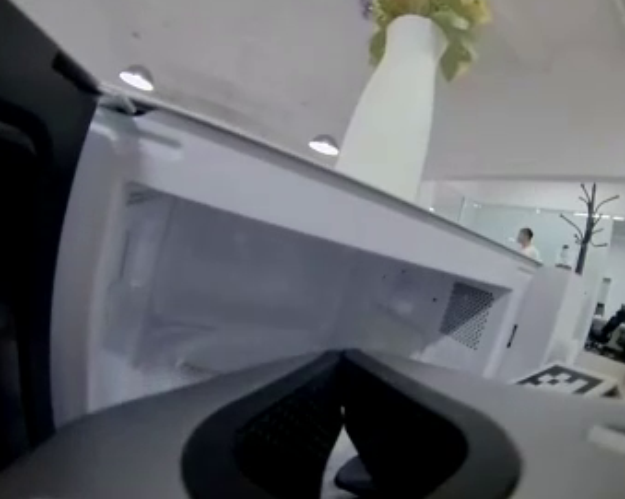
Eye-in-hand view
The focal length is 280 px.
<question>Let me know whether the spot at pixel (509,34) is farther from the camera than 380 cm. Reply YES or NO.</question>
<answer>NO.</answer>
<question>distance the spot at pixel (360,24) and the spot at pixel (244,19)</question>
<answer>153 cm.</answer>
<question>How much more distant from the viewpoint is the spot at pixel (244,19) than the spot at pixel (555,116)?</question>
<answer>83 cm.</answer>
<question>Depth of the spot at pixel (360,24) from the viewer?</question>
<answer>265 cm.</answer>
<question>Need depth of the spot at pixel (100,153) from the camera.</question>
<answer>8 cm.</answer>
<question>The spot at pixel (426,124): more than 20 cm from the lens or not? Reply YES or NO.</question>
<answer>YES.</answer>
<question>How far does the spot at pixel (555,116) sit from the spot at pixel (330,111)?</question>
<answer>360 cm.</answer>
